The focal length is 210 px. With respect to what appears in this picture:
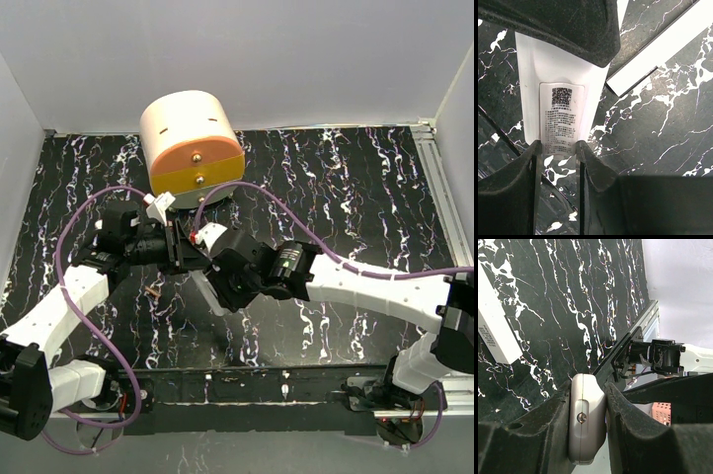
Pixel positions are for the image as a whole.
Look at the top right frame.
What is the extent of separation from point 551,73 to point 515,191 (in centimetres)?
6.2

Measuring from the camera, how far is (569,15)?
0.08m

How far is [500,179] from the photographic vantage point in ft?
0.25

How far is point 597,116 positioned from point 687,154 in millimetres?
125

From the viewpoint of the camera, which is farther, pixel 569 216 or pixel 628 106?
pixel 569 216

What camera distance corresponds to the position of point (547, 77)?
107mm

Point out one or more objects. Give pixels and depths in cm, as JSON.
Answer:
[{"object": "printed label", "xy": [561, 105], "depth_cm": 11.9}, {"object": "long narrow white bar", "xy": [666, 49], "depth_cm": 22.9}]

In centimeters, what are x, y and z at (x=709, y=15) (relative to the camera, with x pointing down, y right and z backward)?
(-10.0, 11.0, -22.1)

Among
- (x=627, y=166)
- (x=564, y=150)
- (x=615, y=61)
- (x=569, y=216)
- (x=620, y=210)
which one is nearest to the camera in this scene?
(x=620, y=210)

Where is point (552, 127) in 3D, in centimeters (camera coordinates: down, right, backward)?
(0.6, -2.6, -12.8)

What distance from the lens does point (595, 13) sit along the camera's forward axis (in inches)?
3.07

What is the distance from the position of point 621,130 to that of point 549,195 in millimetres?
145

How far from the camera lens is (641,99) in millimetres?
270

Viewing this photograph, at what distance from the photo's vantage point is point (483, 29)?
25.0cm

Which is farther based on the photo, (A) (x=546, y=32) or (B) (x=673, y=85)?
(B) (x=673, y=85)

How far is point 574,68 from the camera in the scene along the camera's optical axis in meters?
0.11

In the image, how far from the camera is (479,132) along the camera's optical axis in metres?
0.29

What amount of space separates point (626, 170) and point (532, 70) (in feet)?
0.74
